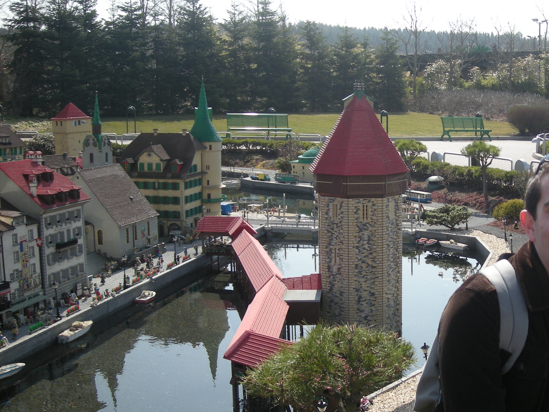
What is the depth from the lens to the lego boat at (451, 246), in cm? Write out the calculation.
Edge pixels: (439, 243), (468, 247)
Real size parallel to the image plane ≈ 33.9 cm
Size in the image = √((468 − 439)² + (247 − 243)²) = 29 px
Focal length ≈ 780 px
Distance = focal length × real size ÷ size in the image = 780 × 33.9 ÷ 29 = 911.8 cm
